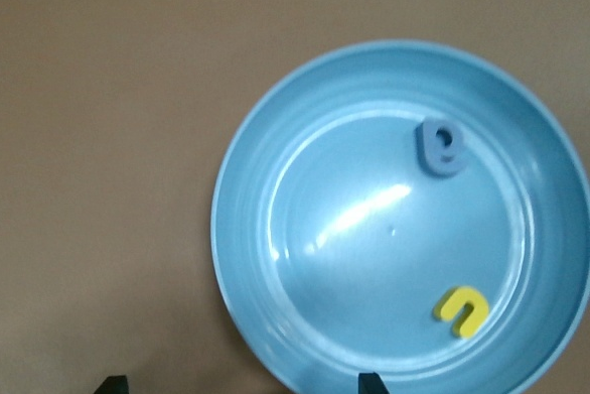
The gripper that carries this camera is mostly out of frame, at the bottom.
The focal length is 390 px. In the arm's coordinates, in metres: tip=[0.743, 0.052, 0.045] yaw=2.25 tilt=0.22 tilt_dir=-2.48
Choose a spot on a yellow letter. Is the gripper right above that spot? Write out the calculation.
Yellow letter: at (462, 310)
Spot straight below the gripper: (249, 356)
Gap right in the image: about 0.117 m
Gap up in the image: about 0.024 m
Image right, in the arm's axes = (cos(yaw), sin(yaw)) = (cos(2.25), sin(2.25)) = (-0.628, 0.778)
Image up, in the arm's axes = (-sin(yaw), cos(yaw)) = (-0.778, -0.628)
Move = gap right * image right + gap up * image up = 0.117 * (-0.628, 0.778) + 0.024 * (-0.778, -0.628) = (-0.092, 0.076) m
Goal = tip + move = (0.743, 0.052) + (-0.092, 0.076) = (0.651, 0.128) m
Length of the move = sqrt((-0.092)^2 + 0.076^2) = 0.119 m
Lined up (within 0.02 m)? 0.119 >= 0.02, so no
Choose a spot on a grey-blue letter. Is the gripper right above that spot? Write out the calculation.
Grey-blue letter: at (441, 147)
Spot straight below the gripper: (249, 356)
Gap right in the image: about 0.109 m
Gap up in the image: about 0.115 m
Image right, in the arm's axes = (cos(yaw), sin(yaw)) = (cos(2.25), sin(2.25)) = (-0.628, 0.778)
Image up, in the arm's axes = (-sin(yaw), cos(yaw)) = (-0.778, -0.628)
Move = gap right * image right + gap up * image up = 0.109 * (-0.628, 0.778) + 0.115 * (-0.778, -0.628) = (-0.158, 0.013) m
Goal = tip + move = (0.743, 0.052) + (-0.158, 0.013) = (0.585, 0.065) m
Length of the move = sqrt((-0.158)^2 + 0.013^2) = 0.159 m
Lined up (within 0.02 m)? 0.159 >= 0.02, so no
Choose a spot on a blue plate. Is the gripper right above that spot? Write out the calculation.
Blue plate: at (349, 245)
Spot straight below the gripper: (249, 356)
Gap right in the image: about 0.056 m
Gap up in the image: about 0.060 m
Image right, in the arm's axes = (cos(yaw), sin(yaw)) = (cos(2.25), sin(2.25)) = (-0.628, 0.778)
Image up, in the arm's axes = (-sin(yaw), cos(yaw)) = (-0.778, -0.628)
Move = gap right * image right + gap up * image up = 0.056 * (-0.628, 0.778) + 0.060 * (-0.778, -0.628) = (-0.082, 0.006) m
Goal = tip + move = (0.743, 0.052) + (-0.082, 0.006) = (0.661, 0.058) m
Length of the move = sqrt((-0.082)^2 + 0.006^2) = 0.082 m
Lined up (within 0.02 m)? 0.082 >= 0.02, so no
